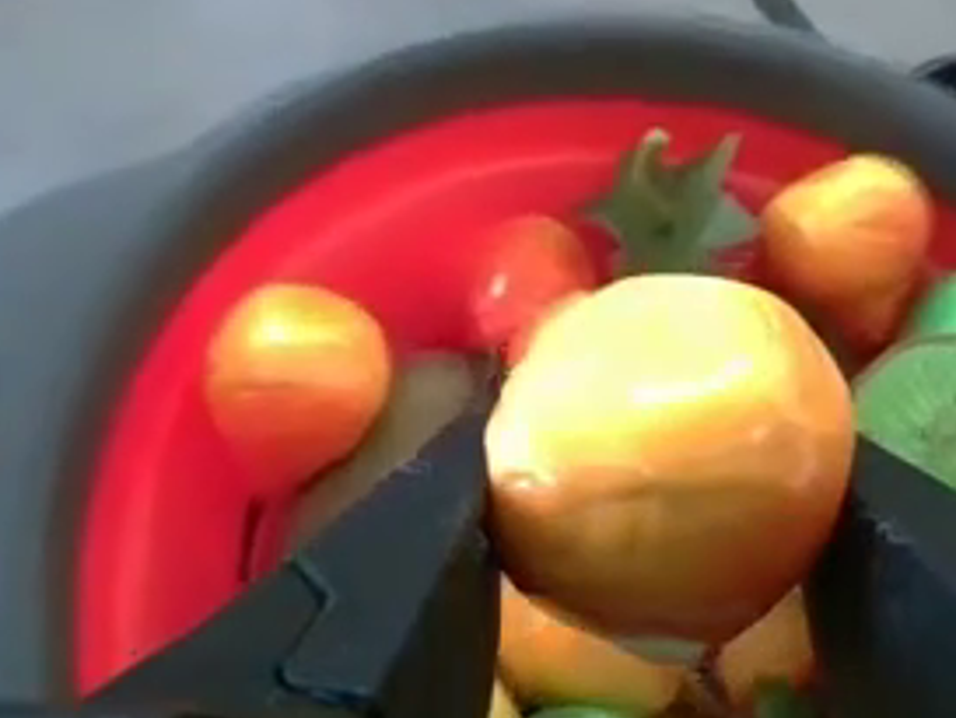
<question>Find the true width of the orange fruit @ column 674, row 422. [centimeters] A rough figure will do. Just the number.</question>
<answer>3</answer>
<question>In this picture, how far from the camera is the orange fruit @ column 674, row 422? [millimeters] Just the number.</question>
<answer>84</answer>
